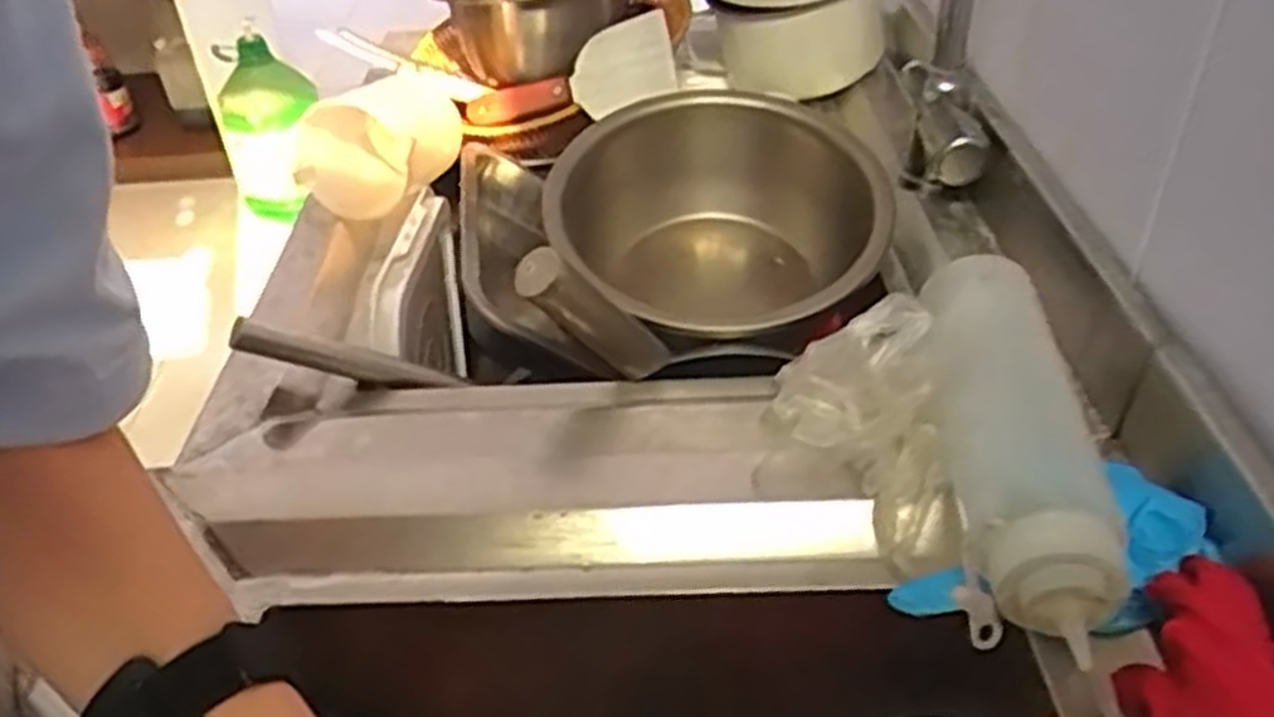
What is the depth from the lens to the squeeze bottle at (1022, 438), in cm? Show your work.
Edges: (1019, 264), (1078, 666)
Physical size parallel to the image plane ≈ 20.2 cm
Size in pixels = √((1078 - 1019)² + (666 - 264)²) = 406 px
Focal length ≈ 990 px
Depth = focal length × physical size / size in pixels = 990 × 20.2 / 406 = 49.3 cm
